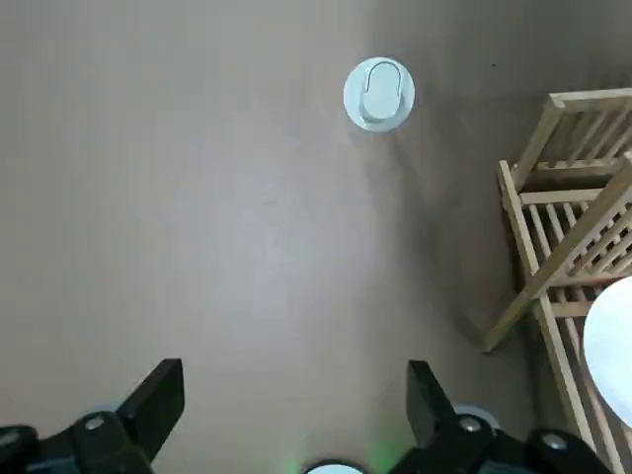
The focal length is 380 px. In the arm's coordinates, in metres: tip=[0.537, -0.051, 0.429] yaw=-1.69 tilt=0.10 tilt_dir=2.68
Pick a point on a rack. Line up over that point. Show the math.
Rack: pixel (568, 257)
Spot straight below the gripper: (327, 212)
Offset right in the picture ≈ 0.240 m
Offset up in the picture ≈ -0.015 m
Picture right, in the arm's axes = (cos(yaw), sin(yaw)) = (cos(-1.69), sin(-1.69)) = (-0.119, -0.993)
Picture up, in the arm's axes = (-sin(yaw), cos(yaw)) = (0.993, -0.119)
Move = offset right · picture right + offset up · picture up = 0.240 · (-0.119, -0.993) + (-0.015) · (0.993, -0.119) = (-0.043, -0.237) m
Target = tip + move = (0.537, -0.051) + (-0.043, -0.237) = (0.494, -0.288) m
Distance to move = √((-0.043)² + (-0.237)²) = 0.241 m
Lined up to begin with (within 0.02 m)? 0.241 ≥ 0.02, so no
